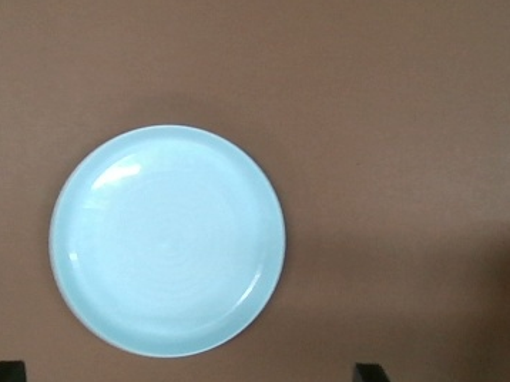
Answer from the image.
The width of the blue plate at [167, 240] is 19 cm.
